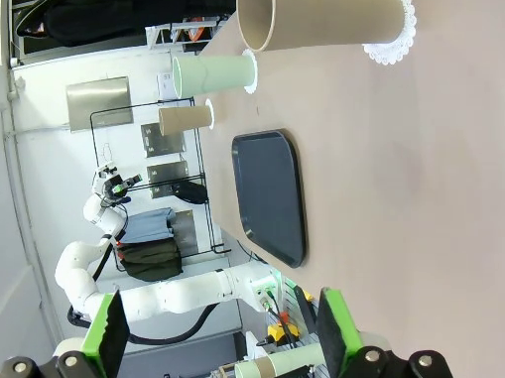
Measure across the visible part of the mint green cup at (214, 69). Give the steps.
Actual span ≈ 7.1 cm
Opposite edges: (214, 57), (214, 92)
Apparent span = 92 - 57 = 35 px
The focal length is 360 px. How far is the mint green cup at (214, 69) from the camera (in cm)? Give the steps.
Depth = focal length * actual span / apparent span = 360 * 7.1 / 35 = 73.0 cm
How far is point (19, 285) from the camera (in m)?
3.569
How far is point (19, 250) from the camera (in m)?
3.826
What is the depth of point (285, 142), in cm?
62.2
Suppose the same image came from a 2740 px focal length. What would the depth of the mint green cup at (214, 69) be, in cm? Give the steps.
Depth = focal length * actual span / apparent span = 2740 * 7.1 / 35 = 555.8 cm
